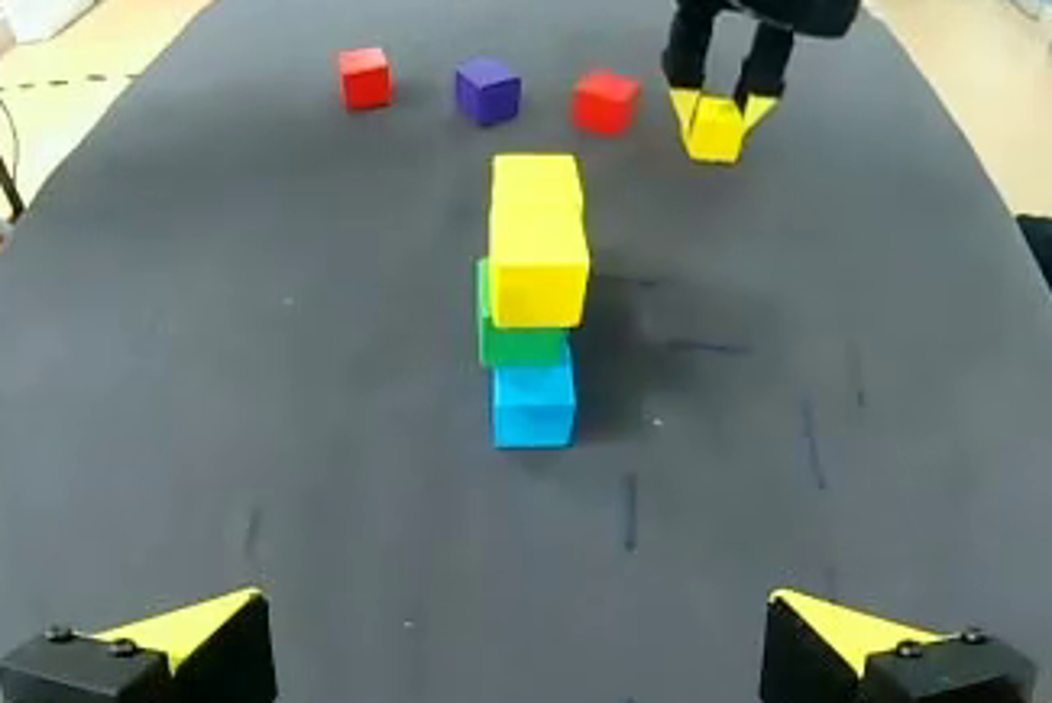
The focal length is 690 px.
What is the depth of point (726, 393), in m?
0.30
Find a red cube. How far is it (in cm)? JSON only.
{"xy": [367, 76], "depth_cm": 40.3}
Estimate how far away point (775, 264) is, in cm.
35.0
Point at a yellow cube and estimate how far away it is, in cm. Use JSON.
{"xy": [538, 257], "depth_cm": 21.4}
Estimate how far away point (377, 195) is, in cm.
36.4
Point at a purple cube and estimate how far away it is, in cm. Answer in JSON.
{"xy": [490, 85], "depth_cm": 38.9}
